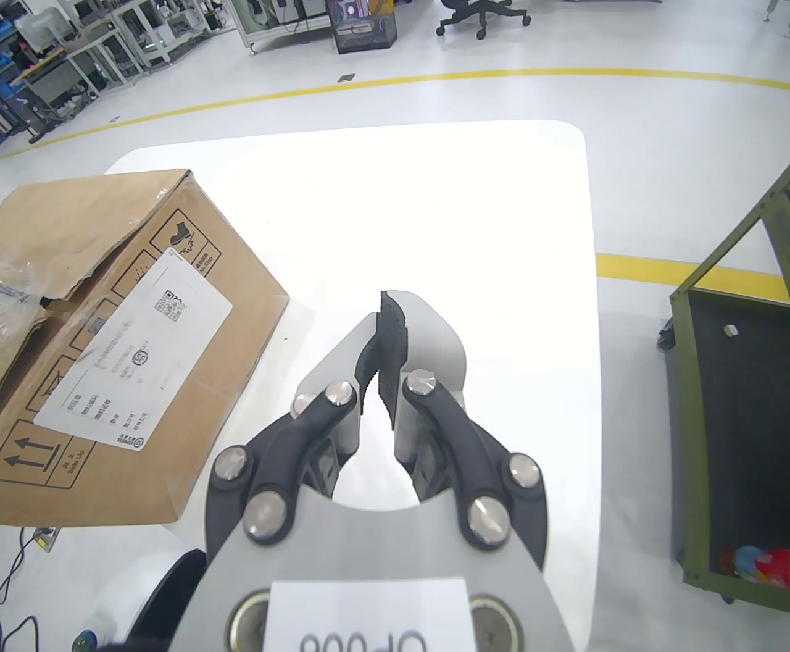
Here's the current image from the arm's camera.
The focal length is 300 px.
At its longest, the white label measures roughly thirteen centimetres.
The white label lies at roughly nineteen centimetres from the camera.
